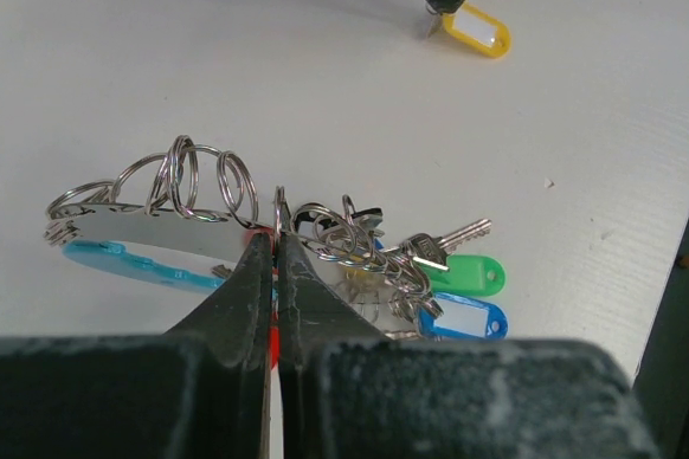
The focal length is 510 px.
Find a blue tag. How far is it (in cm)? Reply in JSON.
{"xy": [472, 318], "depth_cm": 26.3}
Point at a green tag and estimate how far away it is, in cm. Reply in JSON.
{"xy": [476, 276], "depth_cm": 27.0}
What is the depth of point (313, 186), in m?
0.303
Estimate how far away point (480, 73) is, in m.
0.310
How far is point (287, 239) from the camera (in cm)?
14.0
